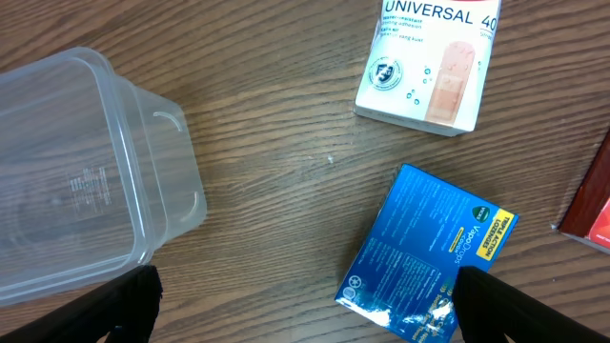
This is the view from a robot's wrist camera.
nearer to lens (point [198, 161] / point [350, 272]):
Point [350, 272]
3D dist point [585, 201] to point [149, 120]:
0.301m
point [557, 290] z-depth:
0.223m
Euclidean point [294, 313]–point [350, 272]:
0.072m
camera proximity point [294, 313] vs point [149, 120]:
Point [149, 120]
est. distance point [198, 161] to point [540, 209]:
0.271m
